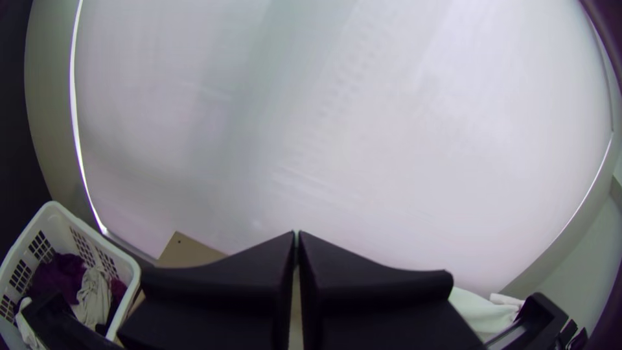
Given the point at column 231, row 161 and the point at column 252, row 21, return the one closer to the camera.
the point at column 252, row 21

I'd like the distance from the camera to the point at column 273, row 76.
32.1 cm

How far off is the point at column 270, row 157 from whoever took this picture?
40.4 cm

